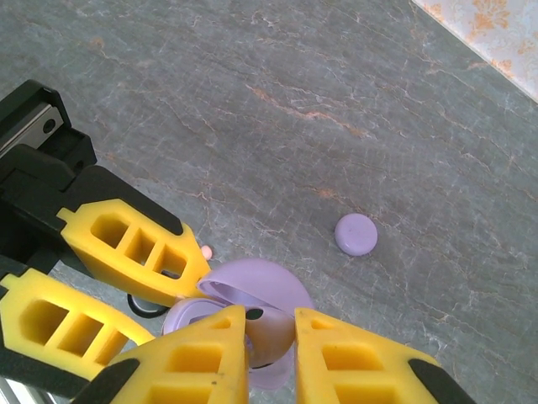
Sliding the lavender earbud located at x=270, y=335 away from the lavender disc? Push it left or right, as the camera sees it?
Answer: left
If something were placed exactly halfway between the lavender disc and the lavender earbud located at x=270, y=335, would it appear to the right of the lavender disc?
Answer: no
Cutting a taut straight cable from the camera to each object, which object, the lavender disc or the lavender earbud located at x=270, y=335, gets the longer cable?
Answer: the lavender disc
Subtracting the camera distance of the lavender earbud located at x=270, y=335 from that of the lavender disc, is the result negative or positive?
Answer: positive
